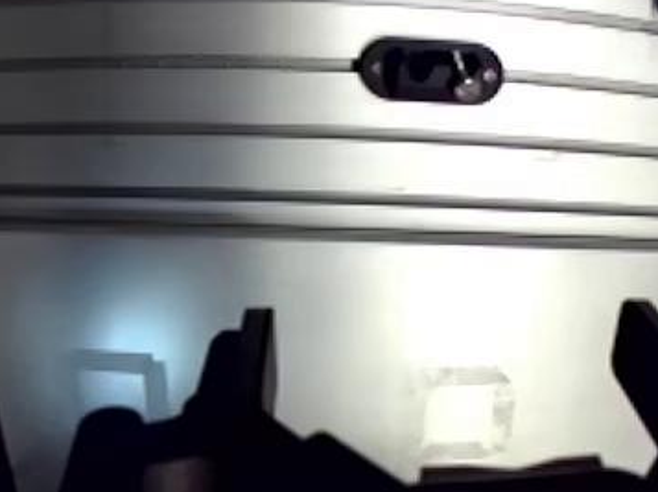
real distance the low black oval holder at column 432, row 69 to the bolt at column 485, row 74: 4 centimetres
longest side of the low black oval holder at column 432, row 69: 11 centimetres
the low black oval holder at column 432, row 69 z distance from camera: 48 centimetres
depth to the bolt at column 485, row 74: 49 centimetres
